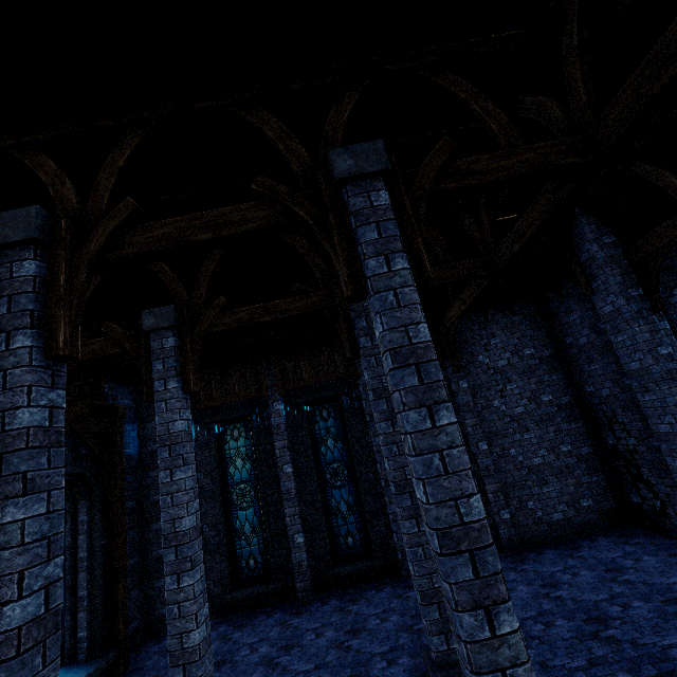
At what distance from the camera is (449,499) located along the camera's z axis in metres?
2.95

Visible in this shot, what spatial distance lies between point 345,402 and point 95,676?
8.35 meters

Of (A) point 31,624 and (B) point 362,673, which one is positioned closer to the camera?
(A) point 31,624

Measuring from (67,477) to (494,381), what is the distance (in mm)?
11912

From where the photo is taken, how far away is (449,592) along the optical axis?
281cm

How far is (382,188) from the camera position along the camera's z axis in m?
3.87

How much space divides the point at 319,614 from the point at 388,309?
353 inches

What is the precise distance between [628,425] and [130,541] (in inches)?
553

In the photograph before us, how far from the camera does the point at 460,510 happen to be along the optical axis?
2918 mm

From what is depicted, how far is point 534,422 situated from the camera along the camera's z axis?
10.6 meters

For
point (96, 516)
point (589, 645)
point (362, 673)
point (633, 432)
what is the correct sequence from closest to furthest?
point (589, 645) → point (362, 673) → point (96, 516) → point (633, 432)

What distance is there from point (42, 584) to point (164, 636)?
8.85 m

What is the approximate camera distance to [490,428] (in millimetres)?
10562

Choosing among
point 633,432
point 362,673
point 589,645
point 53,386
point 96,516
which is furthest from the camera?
point 633,432

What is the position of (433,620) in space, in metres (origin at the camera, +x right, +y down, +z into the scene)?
(1.47, 4.37, 5.24)

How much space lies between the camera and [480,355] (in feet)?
36.8

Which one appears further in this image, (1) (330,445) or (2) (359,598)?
(1) (330,445)

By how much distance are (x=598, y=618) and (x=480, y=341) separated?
283 inches

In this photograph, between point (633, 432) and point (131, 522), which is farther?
point (131, 522)

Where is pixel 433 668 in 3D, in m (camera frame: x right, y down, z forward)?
(1.44, 5.00, 5.13)

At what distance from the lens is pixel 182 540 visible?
5637mm

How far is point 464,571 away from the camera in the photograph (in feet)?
9.16

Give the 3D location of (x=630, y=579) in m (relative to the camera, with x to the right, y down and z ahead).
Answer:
(6.18, 5.08, 7.15)
